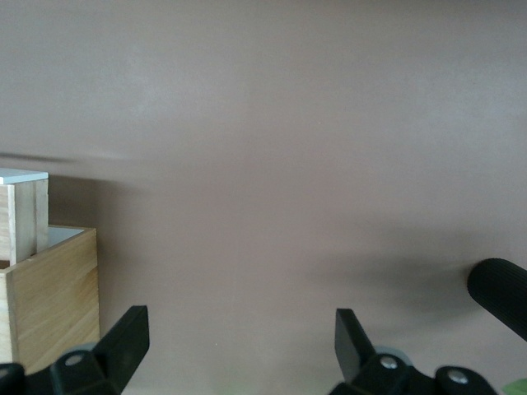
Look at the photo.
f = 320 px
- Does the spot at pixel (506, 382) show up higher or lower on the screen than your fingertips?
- Lower.
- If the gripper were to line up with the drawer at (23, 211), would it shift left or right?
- Left.
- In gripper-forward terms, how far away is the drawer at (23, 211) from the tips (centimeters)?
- 26.6 cm.
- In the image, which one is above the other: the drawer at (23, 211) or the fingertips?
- The drawer at (23, 211).
